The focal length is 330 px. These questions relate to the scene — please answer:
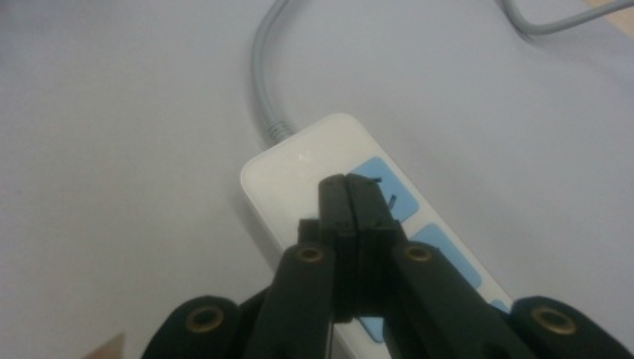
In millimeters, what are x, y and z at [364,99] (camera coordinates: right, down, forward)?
(32, -53, 216)

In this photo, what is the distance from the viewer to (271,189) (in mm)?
155

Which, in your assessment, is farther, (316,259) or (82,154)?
(82,154)

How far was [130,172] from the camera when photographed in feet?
0.601

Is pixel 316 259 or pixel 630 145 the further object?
pixel 630 145

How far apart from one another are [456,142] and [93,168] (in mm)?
218

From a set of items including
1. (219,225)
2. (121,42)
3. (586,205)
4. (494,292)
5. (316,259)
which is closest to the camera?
(316,259)

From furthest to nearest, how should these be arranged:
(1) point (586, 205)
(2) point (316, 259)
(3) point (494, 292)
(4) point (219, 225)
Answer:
(1) point (586, 205), (4) point (219, 225), (3) point (494, 292), (2) point (316, 259)

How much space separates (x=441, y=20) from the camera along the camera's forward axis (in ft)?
0.819

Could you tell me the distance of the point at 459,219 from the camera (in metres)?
0.188

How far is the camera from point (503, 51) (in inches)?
9.52

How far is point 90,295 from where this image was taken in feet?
0.516

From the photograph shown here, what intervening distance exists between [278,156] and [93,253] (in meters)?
0.107

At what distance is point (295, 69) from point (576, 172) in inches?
7.64

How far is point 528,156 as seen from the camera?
20.8cm

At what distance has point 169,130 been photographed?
19.6 cm

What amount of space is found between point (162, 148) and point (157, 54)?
0.073 meters

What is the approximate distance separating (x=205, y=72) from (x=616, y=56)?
30.5cm

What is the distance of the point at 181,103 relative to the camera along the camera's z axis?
204mm

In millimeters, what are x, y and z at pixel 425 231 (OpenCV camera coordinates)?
(51, 24, 152)

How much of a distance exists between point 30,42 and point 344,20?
21.4 cm

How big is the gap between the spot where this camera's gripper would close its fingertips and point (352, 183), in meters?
0.008

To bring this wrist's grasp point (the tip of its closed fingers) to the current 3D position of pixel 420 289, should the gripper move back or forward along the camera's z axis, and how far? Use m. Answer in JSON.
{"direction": "back", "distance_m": 0.051}

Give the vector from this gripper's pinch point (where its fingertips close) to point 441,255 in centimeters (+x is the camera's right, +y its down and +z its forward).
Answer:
(1.9, 1.0, -4.0)

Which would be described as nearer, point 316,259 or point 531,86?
point 316,259

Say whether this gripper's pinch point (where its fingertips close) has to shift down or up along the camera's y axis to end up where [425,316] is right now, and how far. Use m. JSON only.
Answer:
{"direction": "down", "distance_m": 0.017}

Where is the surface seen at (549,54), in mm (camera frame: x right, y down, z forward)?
(176, -94, 244)
